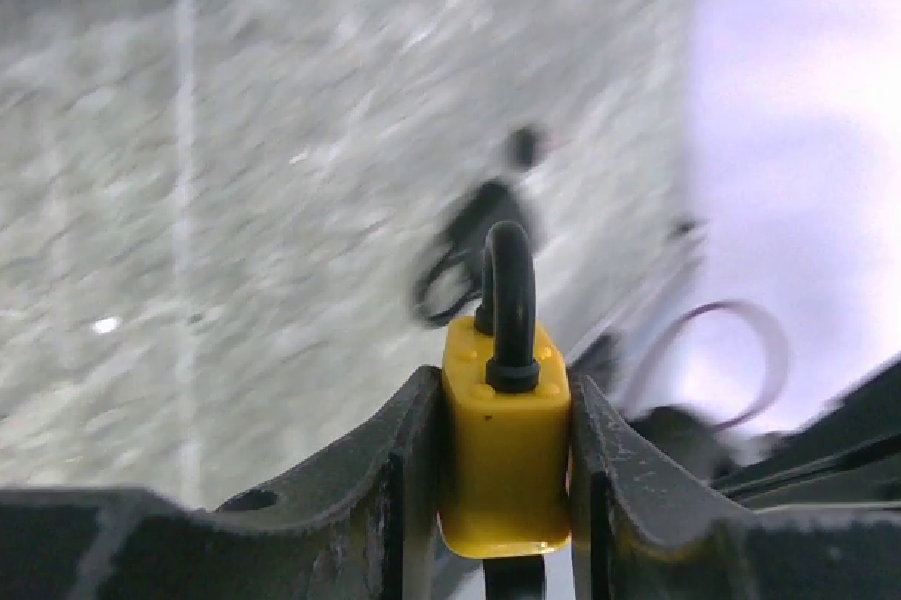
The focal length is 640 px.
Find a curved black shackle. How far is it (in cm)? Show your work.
Location: (506, 307)
Opposite edges: (502, 223), (508, 391)
Span in pixels = √((508 − 502)² + (391 − 223)²) = 168 px
True span ≈ 3.5 cm
Depth = focal length × true span ÷ span in pixels = 640 × 3.5 ÷ 168 = 13.3 cm
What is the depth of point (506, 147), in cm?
38.8
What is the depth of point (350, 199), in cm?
30.2
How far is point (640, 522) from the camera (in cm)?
6.7
